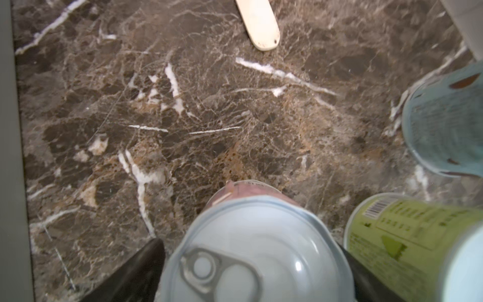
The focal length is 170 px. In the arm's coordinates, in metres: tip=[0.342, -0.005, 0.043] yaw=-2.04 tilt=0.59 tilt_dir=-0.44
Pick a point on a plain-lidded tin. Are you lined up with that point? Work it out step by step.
Plain-lidded tin: pixel (416, 242)
Spot straight below the gripper: (239, 246)
Error right in the picture ≈ 0.088 m
Error up in the picture ≈ 0.005 m
Picture right, in the arm's axes = (cos(yaw), sin(yaw)) = (cos(-2.04), sin(-2.04)) = (-0.452, -0.892)
Picture up, in the arm's axes = (-sin(yaw), cos(yaw)) = (0.892, -0.452)
Move = error right * picture right + error up * picture up = 0.088 * (-0.452, -0.892) + 0.005 * (0.892, -0.452) = (-0.035, -0.081) m
Target = tip + move = (0.342, -0.005) + (-0.035, -0.081) = (0.307, -0.086) m
Distance to move = sqrt((-0.035)^2 + (-0.081)^2) = 0.088 m
Lined up (within 0.02 m)? 0.088 >= 0.02, so no
